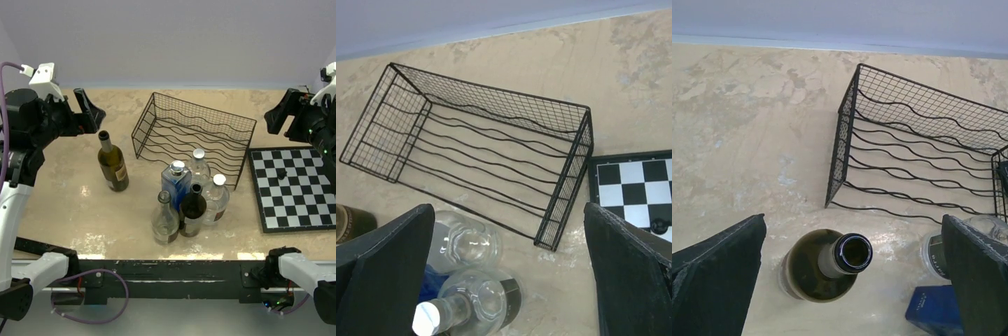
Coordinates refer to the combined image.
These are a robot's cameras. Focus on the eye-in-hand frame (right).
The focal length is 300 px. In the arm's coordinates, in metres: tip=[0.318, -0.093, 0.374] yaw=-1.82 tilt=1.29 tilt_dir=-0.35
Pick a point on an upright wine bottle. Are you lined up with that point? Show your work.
Upright wine bottle: at (806, 275)
Going straight down, the gripper lands at: (804, 263)
Offset right in the picture ≈ 0.003 m
Offset up in the picture ≈ -0.012 m
Picture right, in the arm's axes = (cos(yaw), sin(yaw)) = (cos(-1.82), sin(-1.82)) = (-0.247, -0.969)
Picture up, in the arm's axes = (-sin(yaw), cos(yaw)) = (0.969, -0.247)
Move = offset right * picture right + offset up * picture up = 0.003 * (-0.247, -0.969) + (-0.012) * (0.969, -0.247) = (-0.012, 0.000) m
Goal = tip + move = (0.318, -0.093) + (-0.012, 0.000) = (0.306, -0.093) m
Distance to move = sqrt((-0.012)^2 + 0.000^2) = 0.012 m
Lined up (within 0.02 m)? 0.012 < 0.02, so yes
